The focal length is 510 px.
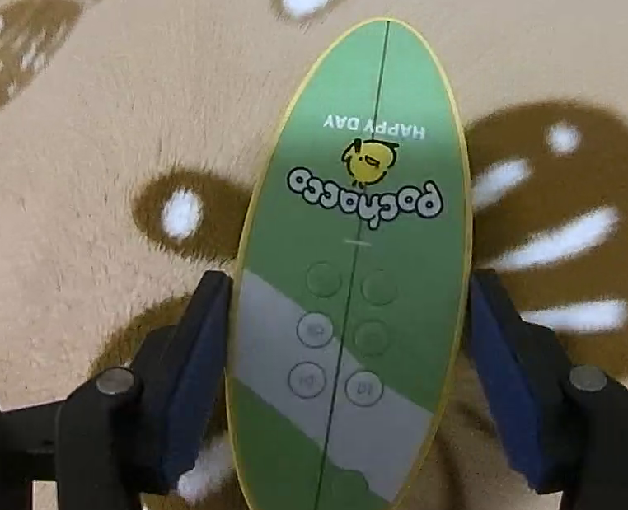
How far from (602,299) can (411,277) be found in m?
0.086

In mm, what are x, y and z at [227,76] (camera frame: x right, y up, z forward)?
(-39, 77, 211)

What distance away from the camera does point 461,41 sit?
201 millimetres

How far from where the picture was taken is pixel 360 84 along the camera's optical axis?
0.466 feet

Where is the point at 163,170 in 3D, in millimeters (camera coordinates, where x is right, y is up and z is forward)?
(-61, 32, 199)

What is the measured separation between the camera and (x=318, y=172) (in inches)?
5.36

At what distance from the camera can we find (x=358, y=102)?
0.460 feet

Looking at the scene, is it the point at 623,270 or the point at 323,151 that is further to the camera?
the point at 623,270

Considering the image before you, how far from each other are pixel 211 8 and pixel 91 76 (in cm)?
7.1

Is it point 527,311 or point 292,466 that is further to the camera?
point 527,311

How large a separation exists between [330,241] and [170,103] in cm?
12.3

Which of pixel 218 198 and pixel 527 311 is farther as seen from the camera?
pixel 218 198

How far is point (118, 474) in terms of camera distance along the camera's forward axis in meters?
0.064

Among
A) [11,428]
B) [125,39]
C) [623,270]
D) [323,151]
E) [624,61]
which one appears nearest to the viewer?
[11,428]

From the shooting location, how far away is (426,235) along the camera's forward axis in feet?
0.417

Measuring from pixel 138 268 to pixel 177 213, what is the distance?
2.6 cm

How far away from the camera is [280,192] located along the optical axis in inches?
5.35

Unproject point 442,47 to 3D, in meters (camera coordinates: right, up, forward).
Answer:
(0.055, 0.088, 0.201)

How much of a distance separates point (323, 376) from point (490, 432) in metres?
0.072

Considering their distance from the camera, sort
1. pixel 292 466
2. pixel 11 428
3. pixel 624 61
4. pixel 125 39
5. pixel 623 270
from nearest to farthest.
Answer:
pixel 11 428
pixel 292 466
pixel 623 270
pixel 624 61
pixel 125 39

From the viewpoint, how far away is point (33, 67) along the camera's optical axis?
24.6 cm

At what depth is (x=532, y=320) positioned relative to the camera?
16.3cm
